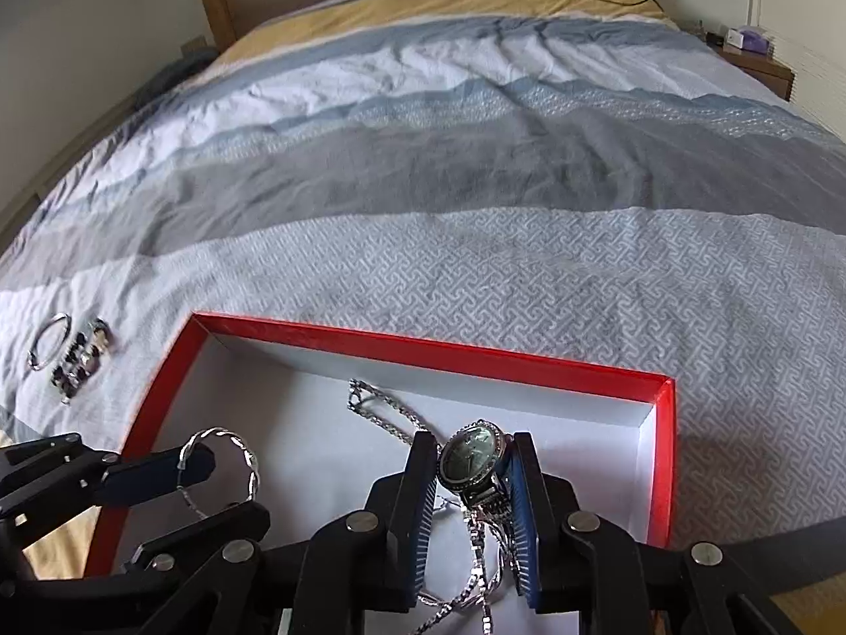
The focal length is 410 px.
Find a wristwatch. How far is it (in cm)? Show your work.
Position in the image: (471, 463)
Opposite edges: (473, 422), (473, 508)
Span in pixels = 508 - 422 = 86 px
Actual span ≈ 2.5 cm
Distance from the camera = focal length · actual span / span in pixels = 410 · 2.5 / 86 = 11.9 cm
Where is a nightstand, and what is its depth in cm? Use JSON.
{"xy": [758, 66], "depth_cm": 91.4}
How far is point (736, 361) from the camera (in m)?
0.149
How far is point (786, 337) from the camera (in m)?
0.151
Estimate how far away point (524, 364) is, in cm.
12.6
